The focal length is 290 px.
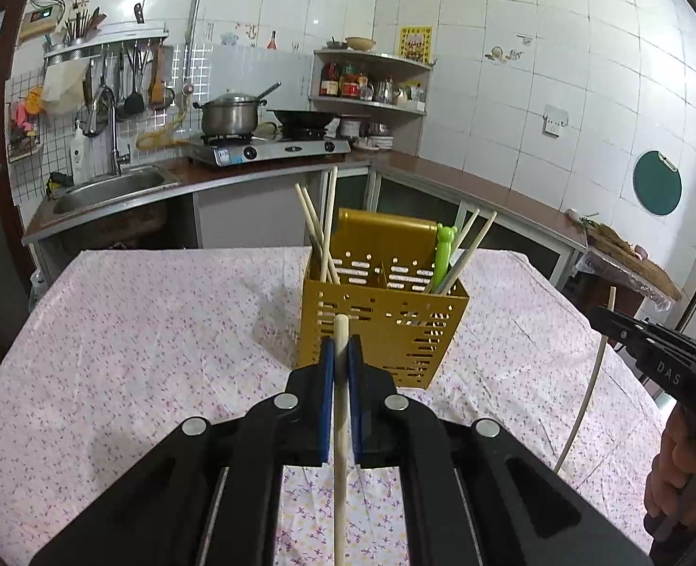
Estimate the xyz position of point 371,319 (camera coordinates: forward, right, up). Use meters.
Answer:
(0.265, 0.021, -0.033)

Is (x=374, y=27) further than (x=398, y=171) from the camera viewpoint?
Yes

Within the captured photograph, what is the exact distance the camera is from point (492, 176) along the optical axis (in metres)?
1.529

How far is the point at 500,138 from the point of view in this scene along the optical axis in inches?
55.18

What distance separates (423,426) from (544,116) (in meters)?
1.796

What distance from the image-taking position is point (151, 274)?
406mm

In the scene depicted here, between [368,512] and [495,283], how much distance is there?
486 mm

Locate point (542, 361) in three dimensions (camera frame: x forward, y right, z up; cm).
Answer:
(36.6, 29.7, -12.2)

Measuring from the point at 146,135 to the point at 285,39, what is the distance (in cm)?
95.7

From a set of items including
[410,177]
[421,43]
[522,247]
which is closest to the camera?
[522,247]

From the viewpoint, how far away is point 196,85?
1049 millimetres

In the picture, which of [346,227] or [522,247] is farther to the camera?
[522,247]

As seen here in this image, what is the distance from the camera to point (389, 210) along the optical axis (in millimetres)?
1505

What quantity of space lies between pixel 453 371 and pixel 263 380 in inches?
8.96

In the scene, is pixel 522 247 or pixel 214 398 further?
pixel 522 247

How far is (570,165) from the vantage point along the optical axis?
1.168m

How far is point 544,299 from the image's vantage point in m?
0.512

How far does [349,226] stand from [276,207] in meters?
0.997

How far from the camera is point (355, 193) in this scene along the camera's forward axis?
146.1 cm

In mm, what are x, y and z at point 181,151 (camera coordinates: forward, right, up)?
(1168, -816, 639)

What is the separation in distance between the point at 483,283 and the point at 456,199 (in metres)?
0.772

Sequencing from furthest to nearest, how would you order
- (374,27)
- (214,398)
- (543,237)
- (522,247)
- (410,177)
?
(374,27), (410,177), (522,247), (543,237), (214,398)

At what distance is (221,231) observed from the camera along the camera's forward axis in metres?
1.032
